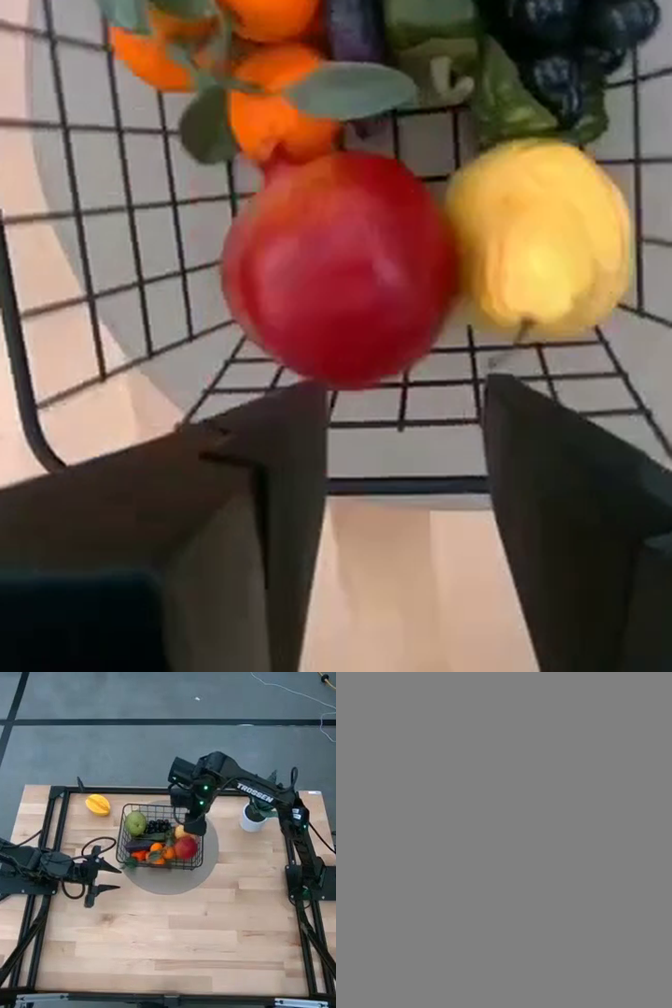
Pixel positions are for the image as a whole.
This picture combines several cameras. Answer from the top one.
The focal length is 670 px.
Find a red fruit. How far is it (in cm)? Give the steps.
Position in the image: (336, 263)
Opposite edges: (275, 357), (415, 178)
Size in pixels = sqrt((415 - 275)^2 + (357 - 178)^2) = 227 px
Actual size ≈ 7.1 cm
Depth = focal length * actual size / size in pixels = 670 * 7.1 / 227 = 21.0 cm
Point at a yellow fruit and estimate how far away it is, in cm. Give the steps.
Position in the image: (538, 238)
Opposite edges: (523, 141), (564, 336)
Size in pixels = sqrt((564 - 523)^2 + (336 - 141)^2) = 199 px
Actual size ≈ 6.1 cm
Depth = focal length * actual size / size in pixels = 670 * 6.1 / 199 = 20.5 cm
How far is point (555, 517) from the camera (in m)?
0.07
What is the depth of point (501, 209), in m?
0.20
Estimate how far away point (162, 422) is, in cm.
32.2
